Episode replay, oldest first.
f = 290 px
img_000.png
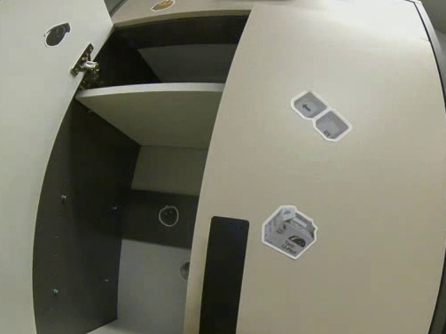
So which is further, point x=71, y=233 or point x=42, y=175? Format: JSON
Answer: {"result": "point x=71, y=233"}
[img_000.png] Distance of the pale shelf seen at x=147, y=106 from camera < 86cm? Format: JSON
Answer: {"result": true}
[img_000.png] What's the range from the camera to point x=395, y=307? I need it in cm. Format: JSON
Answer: {"result_cm": 19.2}
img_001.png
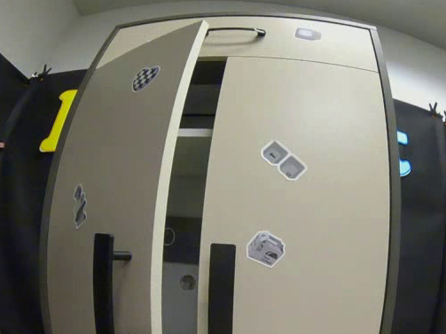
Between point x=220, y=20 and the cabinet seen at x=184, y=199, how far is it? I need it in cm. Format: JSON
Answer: {"result_cm": 45.6}
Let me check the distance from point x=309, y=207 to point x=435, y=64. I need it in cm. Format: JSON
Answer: {"result_cm": 179.1}
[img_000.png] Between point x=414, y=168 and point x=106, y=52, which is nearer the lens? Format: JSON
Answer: {"result": "point x=414, y=168"}
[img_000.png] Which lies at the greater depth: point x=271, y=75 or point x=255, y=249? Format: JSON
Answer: {"result": "point x=271, y=75"}
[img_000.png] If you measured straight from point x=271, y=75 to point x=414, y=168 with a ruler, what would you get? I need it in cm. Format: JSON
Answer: {"result_cm": 18.1}
